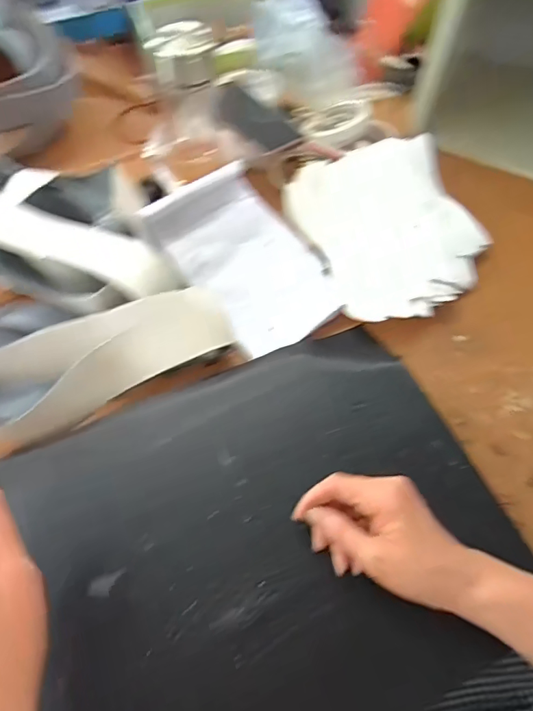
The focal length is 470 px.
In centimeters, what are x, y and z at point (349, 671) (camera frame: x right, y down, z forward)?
(8.1, 30.8, 46.0)

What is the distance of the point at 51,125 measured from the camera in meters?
0.696

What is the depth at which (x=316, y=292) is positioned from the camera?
54.6cm

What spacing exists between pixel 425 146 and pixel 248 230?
0.893ft

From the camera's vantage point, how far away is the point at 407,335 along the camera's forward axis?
51.4 cm

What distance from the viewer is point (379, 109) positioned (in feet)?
2.536

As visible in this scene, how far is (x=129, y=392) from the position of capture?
1.542 ft

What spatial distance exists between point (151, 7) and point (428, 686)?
3.246 ft

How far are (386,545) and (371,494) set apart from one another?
0.037 metres

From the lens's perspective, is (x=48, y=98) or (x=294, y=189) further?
(x=48, y=98)

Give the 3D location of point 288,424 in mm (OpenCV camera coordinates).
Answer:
(20, 64, 442)

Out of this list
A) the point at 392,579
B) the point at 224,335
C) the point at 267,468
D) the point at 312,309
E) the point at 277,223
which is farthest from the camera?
the point at 277,223

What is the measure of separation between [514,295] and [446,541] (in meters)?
0.417

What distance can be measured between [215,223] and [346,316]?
0.190 metres

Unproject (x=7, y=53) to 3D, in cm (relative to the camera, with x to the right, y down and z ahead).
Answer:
(-34.0, -39.8, 62.0)

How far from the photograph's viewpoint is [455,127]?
99.3cm

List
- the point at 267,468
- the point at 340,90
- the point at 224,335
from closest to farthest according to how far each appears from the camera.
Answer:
the point at 267,468, the point at 224,335, the point at 340,90

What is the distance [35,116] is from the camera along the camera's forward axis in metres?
0.672

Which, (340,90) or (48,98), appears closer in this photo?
(48,98)

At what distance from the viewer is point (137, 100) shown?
0.757 metres

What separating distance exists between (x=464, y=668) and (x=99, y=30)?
3.343ft

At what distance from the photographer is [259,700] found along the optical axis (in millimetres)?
450

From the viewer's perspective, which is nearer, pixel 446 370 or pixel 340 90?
pixel 446 370
